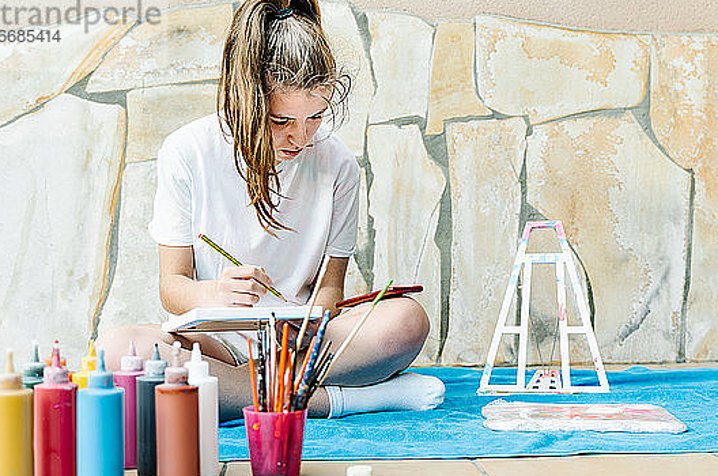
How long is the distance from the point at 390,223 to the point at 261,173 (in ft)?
2.86

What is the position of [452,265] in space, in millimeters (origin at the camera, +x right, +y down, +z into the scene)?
(249, 74, 2368)

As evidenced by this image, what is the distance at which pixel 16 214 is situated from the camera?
235 cm

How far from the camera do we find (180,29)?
2.38m

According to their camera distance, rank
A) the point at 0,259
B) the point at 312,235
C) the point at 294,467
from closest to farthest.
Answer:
1. the point at 294,467
2. the point at 312,235
3. the point at 0,259

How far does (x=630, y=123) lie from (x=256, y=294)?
1.41 metres

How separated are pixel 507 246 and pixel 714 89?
71 cm

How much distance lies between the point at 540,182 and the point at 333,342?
3.37 feet

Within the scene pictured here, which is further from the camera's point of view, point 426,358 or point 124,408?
point 426,358

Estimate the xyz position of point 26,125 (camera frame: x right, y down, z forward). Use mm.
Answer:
(-879, -297, 2363)

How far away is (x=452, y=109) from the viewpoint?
2387mm

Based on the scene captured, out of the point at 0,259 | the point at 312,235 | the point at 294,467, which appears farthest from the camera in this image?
the point at 0,259

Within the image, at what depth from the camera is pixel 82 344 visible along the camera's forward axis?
7.67 feet

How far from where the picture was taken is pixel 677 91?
2.40m

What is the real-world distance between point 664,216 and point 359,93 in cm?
89

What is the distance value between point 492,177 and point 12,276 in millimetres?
1294

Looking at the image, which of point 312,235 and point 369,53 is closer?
point 312,235

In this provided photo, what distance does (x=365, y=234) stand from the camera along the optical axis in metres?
2.36

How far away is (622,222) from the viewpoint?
2.39m

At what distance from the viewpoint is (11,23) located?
2.38 meters

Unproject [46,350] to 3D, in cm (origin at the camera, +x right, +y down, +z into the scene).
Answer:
(-82, 29, 233)

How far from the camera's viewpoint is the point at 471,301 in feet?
7.76
